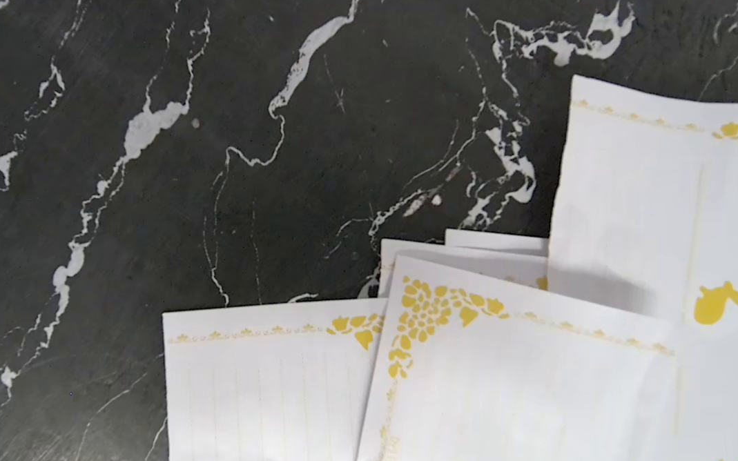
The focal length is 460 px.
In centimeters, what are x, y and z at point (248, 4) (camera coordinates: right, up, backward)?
(-4.8, 8.2, -17.6)

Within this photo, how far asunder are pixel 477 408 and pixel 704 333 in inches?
3.63

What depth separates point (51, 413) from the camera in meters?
0.145

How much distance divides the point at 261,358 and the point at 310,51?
11.2cm

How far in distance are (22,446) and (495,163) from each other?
203 millimetres

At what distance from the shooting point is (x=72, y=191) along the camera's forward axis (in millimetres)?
152

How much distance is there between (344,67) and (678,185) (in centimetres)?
13.7

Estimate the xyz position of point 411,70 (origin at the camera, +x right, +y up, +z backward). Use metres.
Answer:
(0.015, 0.059, -0.192)

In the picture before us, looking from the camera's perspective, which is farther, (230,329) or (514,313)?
(514,313)

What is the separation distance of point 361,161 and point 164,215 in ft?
0.254

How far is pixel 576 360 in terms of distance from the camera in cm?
18.8

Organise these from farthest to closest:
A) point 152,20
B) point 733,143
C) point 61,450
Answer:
point 733,143
point 152,20
point 61,450

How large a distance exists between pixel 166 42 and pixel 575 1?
0.556 feet

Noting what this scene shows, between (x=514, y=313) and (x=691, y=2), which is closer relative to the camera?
(x=514, y=313)

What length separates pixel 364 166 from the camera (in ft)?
0.603

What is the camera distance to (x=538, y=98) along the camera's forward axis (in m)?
0.207

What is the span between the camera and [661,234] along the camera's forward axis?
20.2 centimetres

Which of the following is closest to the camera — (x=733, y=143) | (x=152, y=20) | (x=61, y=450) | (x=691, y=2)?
(x=61, y=450)

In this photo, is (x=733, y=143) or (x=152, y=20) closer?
(x=152, y=20)

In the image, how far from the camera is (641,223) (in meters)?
0.201

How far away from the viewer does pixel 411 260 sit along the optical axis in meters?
0.177

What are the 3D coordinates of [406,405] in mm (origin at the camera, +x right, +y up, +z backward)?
(12, -60, -173)

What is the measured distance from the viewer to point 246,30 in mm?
175
